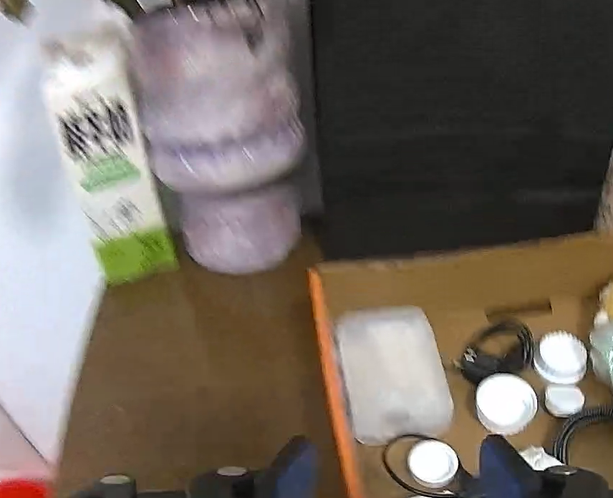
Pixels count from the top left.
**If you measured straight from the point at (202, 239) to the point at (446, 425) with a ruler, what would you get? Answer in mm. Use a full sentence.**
Measured point to point, the point at (202, 239) and the point at (446, 425) are 271 millimetres apart.

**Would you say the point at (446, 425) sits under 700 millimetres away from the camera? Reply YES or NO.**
YES.

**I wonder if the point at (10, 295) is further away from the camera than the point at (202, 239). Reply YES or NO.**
YES.

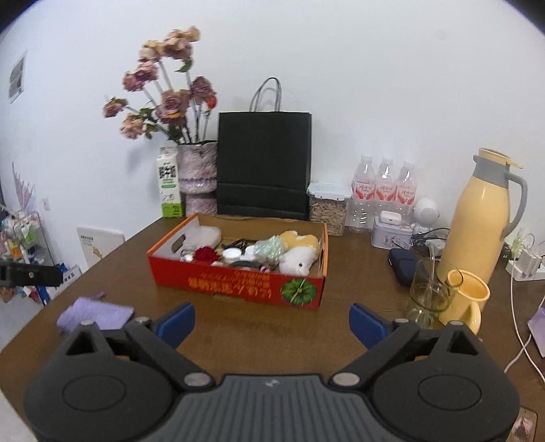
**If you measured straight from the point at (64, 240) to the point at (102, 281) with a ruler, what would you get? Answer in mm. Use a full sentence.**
Measured point to point, the point at (64, 240) and the point at (102, 281) are 1228 millimetres apart.

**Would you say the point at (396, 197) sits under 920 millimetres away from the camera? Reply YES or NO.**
YES.

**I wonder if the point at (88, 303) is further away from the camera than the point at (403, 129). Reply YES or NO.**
NO.

